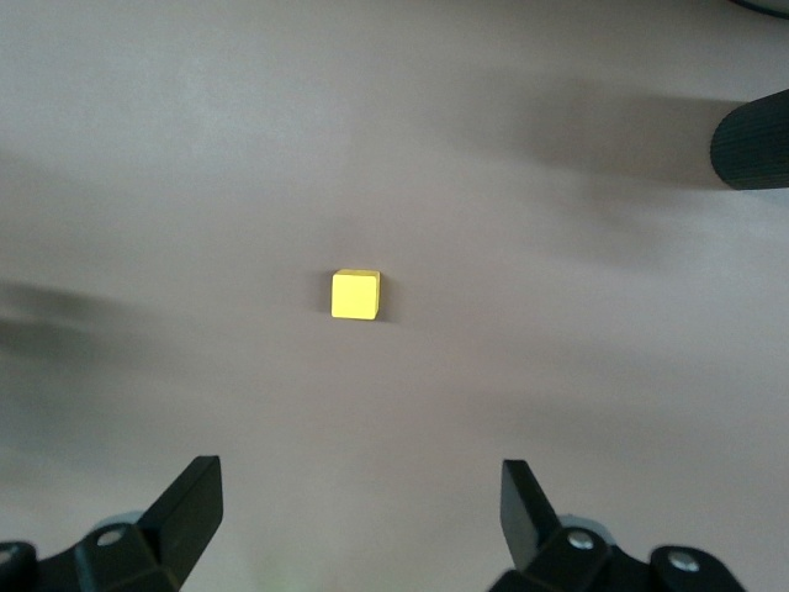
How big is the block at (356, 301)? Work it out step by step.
Physical size ≈ 5.8 cm
Endpoints: (356, 269), (356, 320)
Size in pixels = 320 − 269 = 51 px
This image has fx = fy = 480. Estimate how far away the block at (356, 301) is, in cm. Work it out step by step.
Distance from the camera = focal length × physical size / size in pixels = 480 × 5.8 / 51 = 54.6 cm
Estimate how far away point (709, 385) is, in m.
0.591
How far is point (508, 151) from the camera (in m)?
0.550
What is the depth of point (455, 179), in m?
0.559
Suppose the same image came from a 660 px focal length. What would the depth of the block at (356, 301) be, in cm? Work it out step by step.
Distance from the camera = focal length × physical size / size in pixels = 660 × 5.8 / 51 = 75.1 cm
